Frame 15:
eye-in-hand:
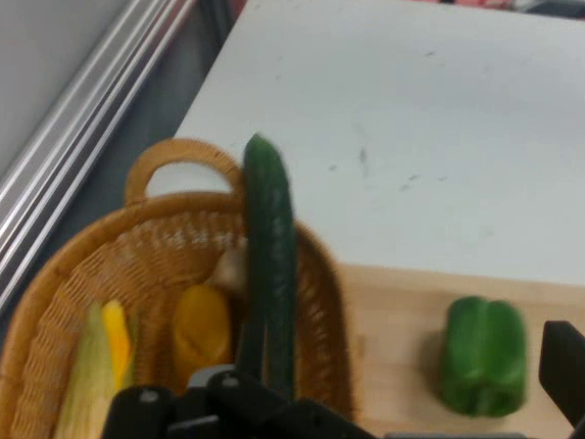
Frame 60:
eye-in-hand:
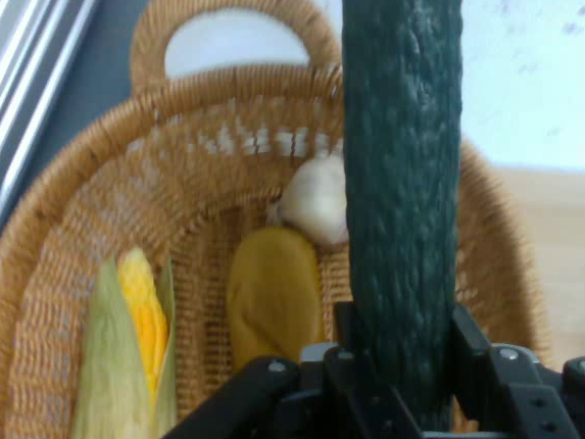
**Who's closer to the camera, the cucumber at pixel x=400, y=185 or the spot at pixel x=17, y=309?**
The cucumber at pixel x=400, y=185

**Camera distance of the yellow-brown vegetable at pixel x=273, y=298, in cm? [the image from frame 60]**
Roughly 29.1cm

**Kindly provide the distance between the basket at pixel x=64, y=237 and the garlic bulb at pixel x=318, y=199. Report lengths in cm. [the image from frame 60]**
Roughly 13.9cm

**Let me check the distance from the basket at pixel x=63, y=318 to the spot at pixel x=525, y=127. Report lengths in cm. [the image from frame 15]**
Roughly 48.4cm

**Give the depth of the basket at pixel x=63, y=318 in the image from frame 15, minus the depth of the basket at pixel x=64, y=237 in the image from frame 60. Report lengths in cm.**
18.3cm

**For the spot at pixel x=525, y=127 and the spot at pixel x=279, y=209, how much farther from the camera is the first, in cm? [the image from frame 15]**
Roughly 17.6cm

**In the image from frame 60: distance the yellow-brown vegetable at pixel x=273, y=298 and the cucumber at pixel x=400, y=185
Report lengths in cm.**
Roughly 15.6cm

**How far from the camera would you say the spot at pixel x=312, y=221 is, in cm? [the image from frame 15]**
Roughly 60.1cm

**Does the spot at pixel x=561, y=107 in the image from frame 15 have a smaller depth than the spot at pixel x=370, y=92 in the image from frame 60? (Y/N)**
N

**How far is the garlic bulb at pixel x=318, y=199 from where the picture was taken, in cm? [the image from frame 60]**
Roughly 31.1cm

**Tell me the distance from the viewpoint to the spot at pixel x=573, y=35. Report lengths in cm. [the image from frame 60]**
Roughly 38.6cm

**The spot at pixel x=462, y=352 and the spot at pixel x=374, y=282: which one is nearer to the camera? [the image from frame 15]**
The spot at pixel x=462, y=352

